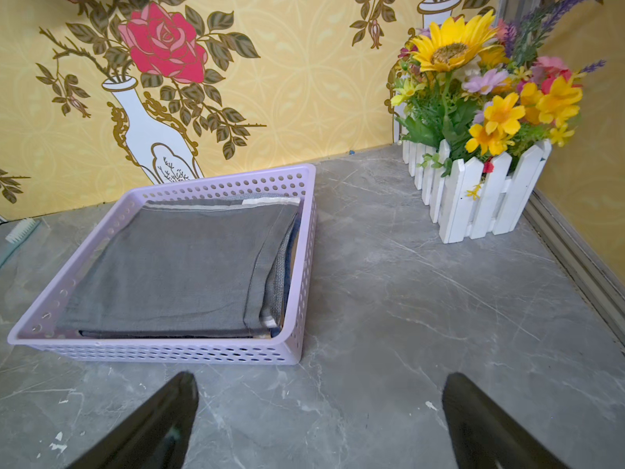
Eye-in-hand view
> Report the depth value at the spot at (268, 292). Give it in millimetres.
288 mm
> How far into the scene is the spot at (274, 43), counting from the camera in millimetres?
446 mm
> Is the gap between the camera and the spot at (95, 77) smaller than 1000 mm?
yes
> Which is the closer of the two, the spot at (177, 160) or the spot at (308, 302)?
the spot at (308, 302)
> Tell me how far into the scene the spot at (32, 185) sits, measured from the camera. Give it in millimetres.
615 mm
